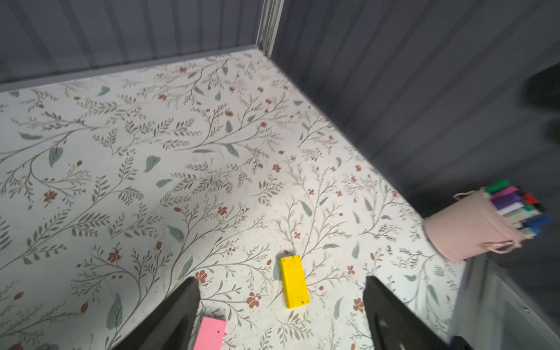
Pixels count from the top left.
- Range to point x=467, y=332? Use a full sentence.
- The scene depth at point x=467, y=332 is 0.33m.
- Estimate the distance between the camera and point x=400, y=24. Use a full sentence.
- The photo places point x=400, y=24 at a depth of 0.37m.
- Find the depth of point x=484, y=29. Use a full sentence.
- Looking through the camera, point x=484, y=29 is about 0.30m away.
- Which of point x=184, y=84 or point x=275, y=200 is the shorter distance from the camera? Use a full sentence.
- Of point x=275, y=200 and point x=184, y=84, the one nearer the lens is point x=275, y=200.
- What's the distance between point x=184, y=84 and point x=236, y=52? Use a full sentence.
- Going straight from point x=184, y=84 to point x=236, y=52 covers 0.19m.
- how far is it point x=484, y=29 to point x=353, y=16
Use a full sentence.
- Point x=484, y=29 and point x=353, y=16 sit about 0.22m from each other.
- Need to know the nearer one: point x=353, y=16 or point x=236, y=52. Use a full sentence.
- Between point x=236, y=52 and point x=353, y=16, the nearer to the camera turns out to be point x=353, y=16.
